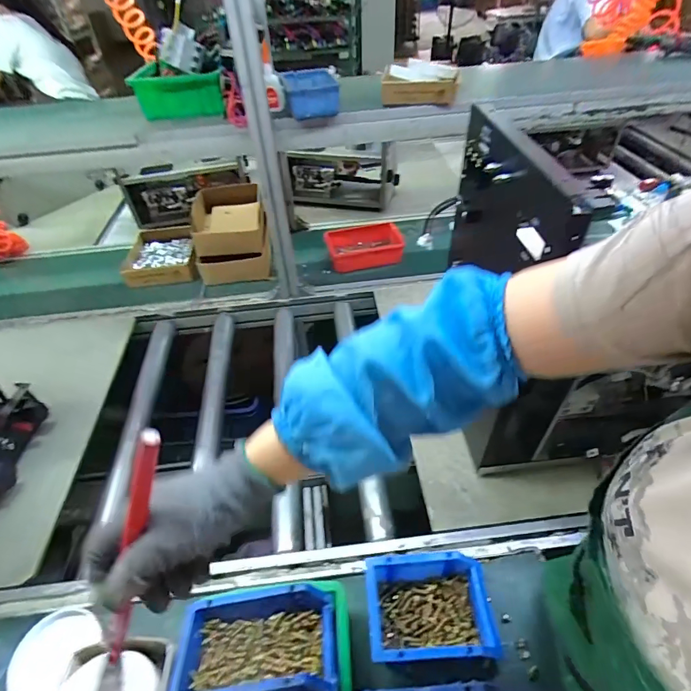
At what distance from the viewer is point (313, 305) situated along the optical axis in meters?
1.028

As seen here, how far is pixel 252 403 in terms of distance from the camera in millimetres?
1412

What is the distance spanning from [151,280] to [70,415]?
0.398 m

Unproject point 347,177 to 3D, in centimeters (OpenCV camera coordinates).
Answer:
(0.7, -51.4, 126.4)

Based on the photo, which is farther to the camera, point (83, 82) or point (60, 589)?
point (83, 82)

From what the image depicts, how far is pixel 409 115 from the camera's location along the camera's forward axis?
788 millimetres

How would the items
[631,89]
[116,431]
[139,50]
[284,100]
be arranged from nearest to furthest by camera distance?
[284,100] < [631,89] < [139,50] < [116,431]

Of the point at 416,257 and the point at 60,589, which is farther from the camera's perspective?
the point at 416,257

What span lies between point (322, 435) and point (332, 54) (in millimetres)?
2047

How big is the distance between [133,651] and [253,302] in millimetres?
718

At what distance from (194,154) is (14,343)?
0.616 m

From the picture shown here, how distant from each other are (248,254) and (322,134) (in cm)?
35.8

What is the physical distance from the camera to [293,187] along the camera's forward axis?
4.180 ft

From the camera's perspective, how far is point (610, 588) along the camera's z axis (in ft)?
0.818

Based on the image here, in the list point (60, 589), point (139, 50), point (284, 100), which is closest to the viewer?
point (60, 589)

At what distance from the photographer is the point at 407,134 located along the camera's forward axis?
832mm

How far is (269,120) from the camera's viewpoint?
72.6 cm

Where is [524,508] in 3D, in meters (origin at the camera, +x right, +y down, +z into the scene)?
(0.277, 0.253, 0.638)

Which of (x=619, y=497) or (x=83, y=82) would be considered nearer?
(x=619, y=497)

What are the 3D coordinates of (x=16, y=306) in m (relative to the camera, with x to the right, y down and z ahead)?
(-0.802, -0.094, 1.004)

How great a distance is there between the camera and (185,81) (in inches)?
28.40

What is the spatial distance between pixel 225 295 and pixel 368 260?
37.8cm

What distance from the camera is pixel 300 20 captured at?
1.569 meters
